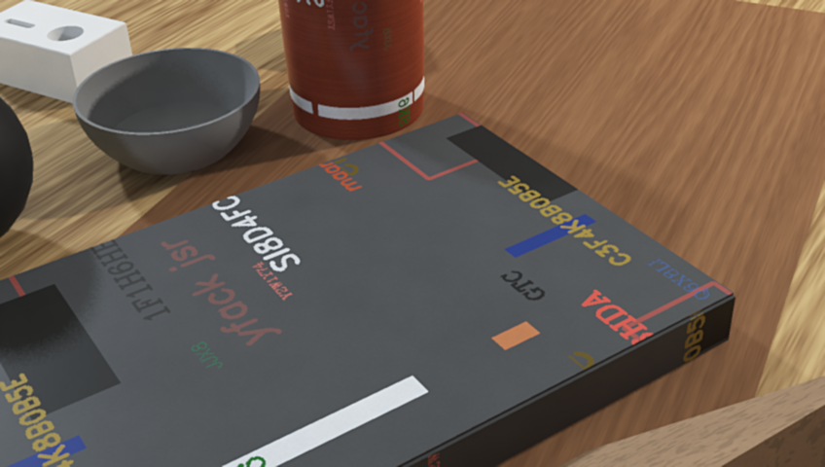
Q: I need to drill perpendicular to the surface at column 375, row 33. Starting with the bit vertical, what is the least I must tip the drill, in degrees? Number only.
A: 90
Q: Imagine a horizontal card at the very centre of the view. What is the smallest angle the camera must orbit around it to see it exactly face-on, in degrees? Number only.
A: 55
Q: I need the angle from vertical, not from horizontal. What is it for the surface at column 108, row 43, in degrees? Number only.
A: 0
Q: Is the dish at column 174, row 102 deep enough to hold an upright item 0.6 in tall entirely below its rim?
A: yep
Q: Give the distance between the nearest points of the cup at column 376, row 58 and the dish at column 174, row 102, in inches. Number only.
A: 0.5
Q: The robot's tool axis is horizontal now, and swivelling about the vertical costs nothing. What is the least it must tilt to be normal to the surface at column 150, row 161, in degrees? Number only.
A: 29
